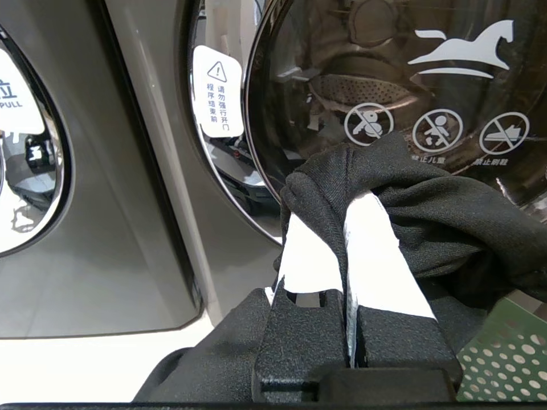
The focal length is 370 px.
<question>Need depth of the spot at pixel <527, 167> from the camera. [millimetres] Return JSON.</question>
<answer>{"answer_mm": 421}</answer>
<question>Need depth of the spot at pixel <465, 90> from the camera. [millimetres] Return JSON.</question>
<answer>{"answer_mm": 358}</answer>
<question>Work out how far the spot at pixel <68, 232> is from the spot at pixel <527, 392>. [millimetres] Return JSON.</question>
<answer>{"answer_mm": 802}</answer>
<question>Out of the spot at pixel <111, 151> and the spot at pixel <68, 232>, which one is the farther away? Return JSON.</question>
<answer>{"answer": "spot at pixel <68, 232>"}</answer>
